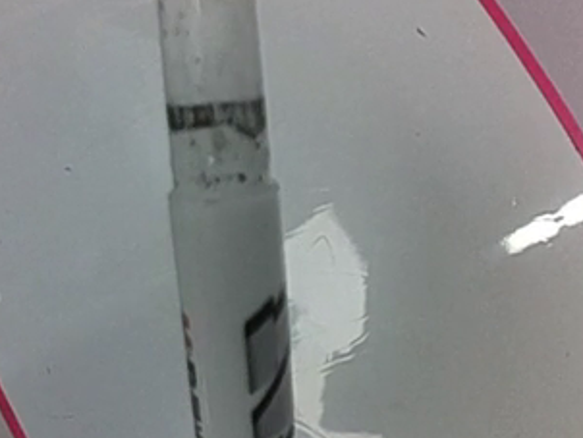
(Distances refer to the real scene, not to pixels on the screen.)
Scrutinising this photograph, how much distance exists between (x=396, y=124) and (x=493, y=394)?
11.3cm

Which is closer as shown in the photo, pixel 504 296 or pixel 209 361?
pixel 209 361

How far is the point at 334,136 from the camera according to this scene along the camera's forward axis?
0.265 metres

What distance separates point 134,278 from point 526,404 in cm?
16.8

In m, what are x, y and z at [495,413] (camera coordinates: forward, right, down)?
(0.246, 0.081, 0.076)

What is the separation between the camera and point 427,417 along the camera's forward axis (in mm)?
250

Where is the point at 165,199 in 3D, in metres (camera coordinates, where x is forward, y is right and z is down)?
(0.274, -0.053, -0.008)

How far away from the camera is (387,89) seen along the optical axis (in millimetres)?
263

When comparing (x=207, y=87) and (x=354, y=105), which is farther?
(x=354, y=105)

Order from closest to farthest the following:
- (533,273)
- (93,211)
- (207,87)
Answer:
(207,87), (533,273), (93,211)

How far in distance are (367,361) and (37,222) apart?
15.6 cm

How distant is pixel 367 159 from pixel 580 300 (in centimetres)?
10.1

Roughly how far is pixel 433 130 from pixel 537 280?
72 mm

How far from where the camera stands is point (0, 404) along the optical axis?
27.7 cm

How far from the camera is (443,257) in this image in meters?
0.254

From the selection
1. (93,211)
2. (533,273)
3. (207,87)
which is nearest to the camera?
(207,87)

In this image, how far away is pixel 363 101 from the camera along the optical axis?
26.4 centimetres

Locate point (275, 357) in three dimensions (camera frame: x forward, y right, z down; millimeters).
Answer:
(60, -1, 13)

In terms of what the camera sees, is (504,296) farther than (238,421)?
Yes

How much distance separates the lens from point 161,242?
0.895 ft

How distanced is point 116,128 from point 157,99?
0.022 m

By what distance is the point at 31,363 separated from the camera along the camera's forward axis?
276 mm

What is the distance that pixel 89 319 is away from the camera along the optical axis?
0.274m
